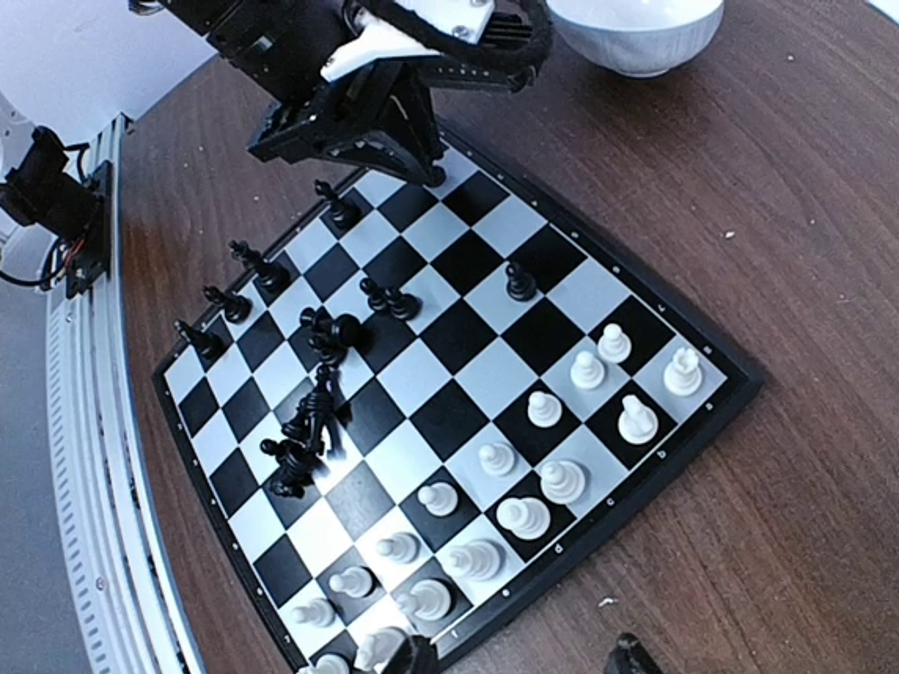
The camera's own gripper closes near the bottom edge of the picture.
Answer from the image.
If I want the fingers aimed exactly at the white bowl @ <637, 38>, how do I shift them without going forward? 0.072 metres right, 0.161 metres up.
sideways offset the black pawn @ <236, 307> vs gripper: 0.183 metres left.
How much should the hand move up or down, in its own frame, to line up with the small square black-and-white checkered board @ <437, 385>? 0.028 metres down.
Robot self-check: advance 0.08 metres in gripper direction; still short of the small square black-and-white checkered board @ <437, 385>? Yes.
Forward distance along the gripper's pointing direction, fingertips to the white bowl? 0.264 metres.
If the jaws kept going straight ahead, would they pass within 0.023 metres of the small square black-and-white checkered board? No.
